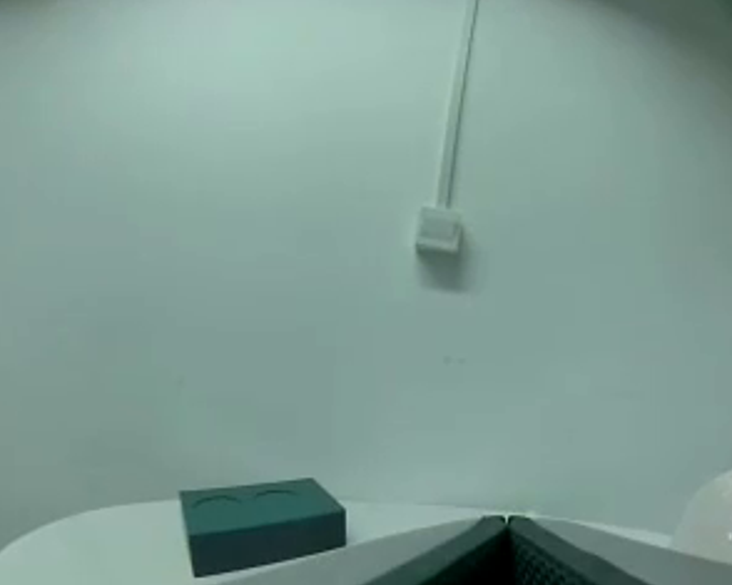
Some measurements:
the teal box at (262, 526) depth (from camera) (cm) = 52.7
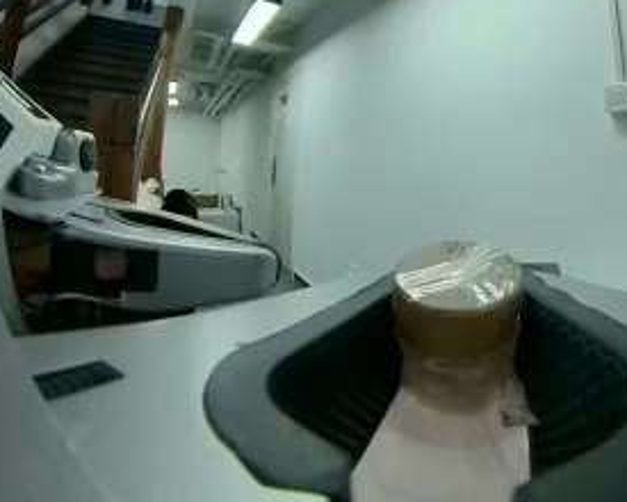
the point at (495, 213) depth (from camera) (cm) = 123.1
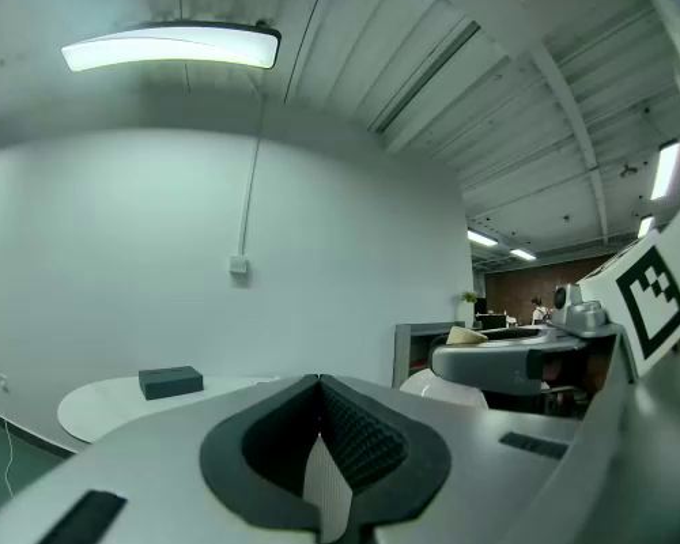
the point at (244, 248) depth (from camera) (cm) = 102.4
